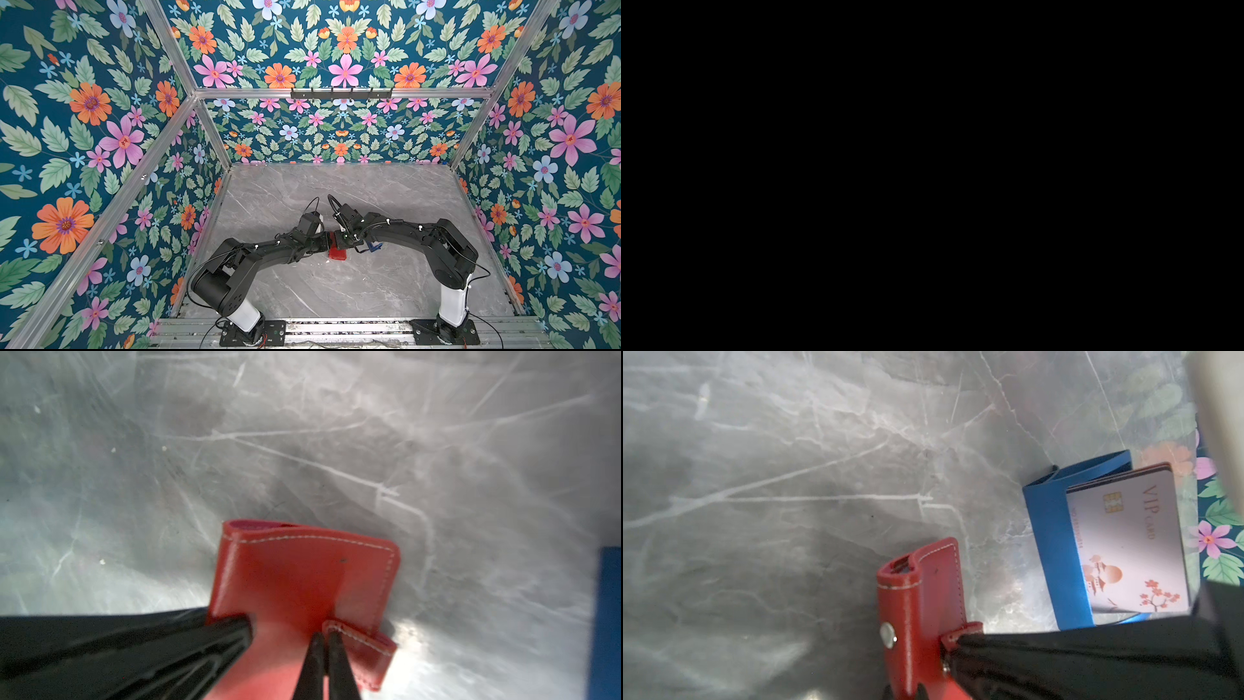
- closest to end effector among the credit cards near (1128,546) and the small blue tray near (1049,546): the small blue tray
